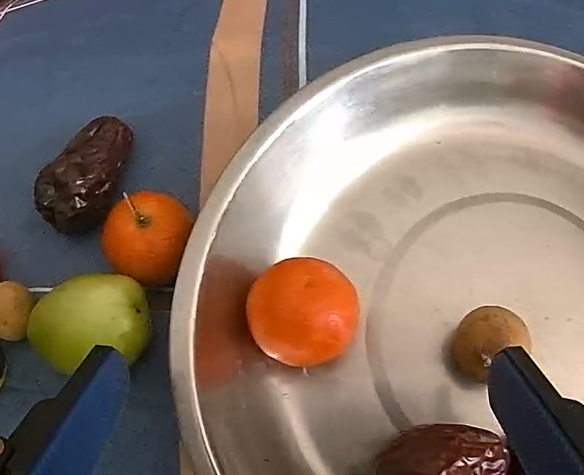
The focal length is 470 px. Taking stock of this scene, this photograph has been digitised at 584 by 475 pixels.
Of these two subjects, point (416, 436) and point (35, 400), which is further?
point (35, 400)

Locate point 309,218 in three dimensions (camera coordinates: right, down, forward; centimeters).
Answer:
(0.7, -0.7, 17.6)

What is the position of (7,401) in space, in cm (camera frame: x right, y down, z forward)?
(-12.2, 7.1, 16.4)

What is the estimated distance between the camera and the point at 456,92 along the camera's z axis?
17.9 cm

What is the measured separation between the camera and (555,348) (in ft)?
0.488

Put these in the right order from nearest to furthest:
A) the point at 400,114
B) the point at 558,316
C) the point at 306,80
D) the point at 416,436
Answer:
1. the point at 416,436
2. the point at 558,316
3. the point at 400,114
4. the point at 306,80

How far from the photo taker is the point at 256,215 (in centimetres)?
16.3

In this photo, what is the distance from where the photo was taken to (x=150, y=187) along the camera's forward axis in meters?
0.194

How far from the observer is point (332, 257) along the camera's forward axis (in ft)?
0.566

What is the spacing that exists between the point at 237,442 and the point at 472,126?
15.4 cm

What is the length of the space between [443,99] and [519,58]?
39 mm

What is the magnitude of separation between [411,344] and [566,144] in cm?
11.2

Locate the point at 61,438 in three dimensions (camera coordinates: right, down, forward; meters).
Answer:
(-0.043, 0.038, 0.074)

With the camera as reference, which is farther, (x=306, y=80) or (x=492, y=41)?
(x=306, y=80)

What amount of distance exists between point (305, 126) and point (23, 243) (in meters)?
0.142

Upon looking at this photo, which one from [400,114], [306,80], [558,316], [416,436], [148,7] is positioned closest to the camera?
[416,436]

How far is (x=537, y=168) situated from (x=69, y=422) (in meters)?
0.189

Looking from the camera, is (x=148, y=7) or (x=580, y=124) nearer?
(x=580, y=124)

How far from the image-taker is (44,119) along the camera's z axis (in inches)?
8.71

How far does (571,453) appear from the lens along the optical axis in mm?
66

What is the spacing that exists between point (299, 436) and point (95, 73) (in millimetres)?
207

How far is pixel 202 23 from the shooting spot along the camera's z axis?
23.0 cm

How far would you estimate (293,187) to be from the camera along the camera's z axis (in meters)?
0.171
